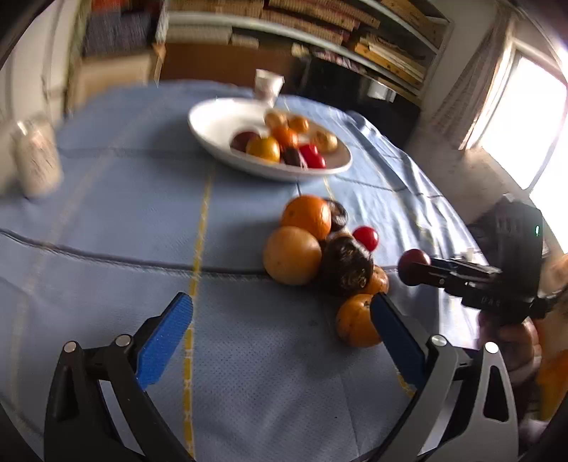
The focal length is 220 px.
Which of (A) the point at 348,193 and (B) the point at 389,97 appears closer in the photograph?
(A) the point at 348,193

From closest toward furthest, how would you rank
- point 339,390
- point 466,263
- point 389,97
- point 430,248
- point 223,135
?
1. point 339,390
2. point 466,263
3. point 430,248
4. point 223,135
5. point 389,97

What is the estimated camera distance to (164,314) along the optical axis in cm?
8.2

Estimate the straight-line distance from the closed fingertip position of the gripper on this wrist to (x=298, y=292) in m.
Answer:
0.046

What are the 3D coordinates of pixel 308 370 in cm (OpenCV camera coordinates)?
(1.9, 9.3, 12.8)

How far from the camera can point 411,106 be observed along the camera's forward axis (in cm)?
121.7

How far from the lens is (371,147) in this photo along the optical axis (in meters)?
0.478

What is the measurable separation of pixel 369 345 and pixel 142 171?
28.2 centimetres

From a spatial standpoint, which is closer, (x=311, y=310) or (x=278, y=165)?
(x=311, y=310)

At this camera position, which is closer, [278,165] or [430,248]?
[278,165]

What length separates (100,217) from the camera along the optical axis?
156 mm

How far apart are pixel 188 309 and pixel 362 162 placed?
417 mm

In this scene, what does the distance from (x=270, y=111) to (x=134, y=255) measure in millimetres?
330

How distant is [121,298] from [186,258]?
0.208 feet

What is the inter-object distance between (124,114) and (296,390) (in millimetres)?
488

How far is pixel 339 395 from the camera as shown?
118mm

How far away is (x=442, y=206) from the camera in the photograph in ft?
1.305

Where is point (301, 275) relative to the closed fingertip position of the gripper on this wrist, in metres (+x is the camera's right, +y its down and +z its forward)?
(0.015, -0.005, 0.024)

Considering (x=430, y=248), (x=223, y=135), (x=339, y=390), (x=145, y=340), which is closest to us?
(x=145, y=340)

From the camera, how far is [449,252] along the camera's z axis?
295 mm

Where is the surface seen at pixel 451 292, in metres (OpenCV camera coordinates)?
(0.154, 0.052, 0.147)

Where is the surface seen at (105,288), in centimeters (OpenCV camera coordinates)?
(-13.1, 4.0, 12.0)

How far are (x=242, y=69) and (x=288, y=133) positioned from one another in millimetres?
1132

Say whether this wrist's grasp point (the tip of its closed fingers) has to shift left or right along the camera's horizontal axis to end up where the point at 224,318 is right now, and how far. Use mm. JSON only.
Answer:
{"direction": "left", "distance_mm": 39}

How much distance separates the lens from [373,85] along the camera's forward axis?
1.100m

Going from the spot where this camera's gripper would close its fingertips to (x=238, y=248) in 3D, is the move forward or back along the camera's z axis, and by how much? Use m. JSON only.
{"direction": "forward", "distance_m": 0.055}

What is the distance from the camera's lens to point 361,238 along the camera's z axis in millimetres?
213
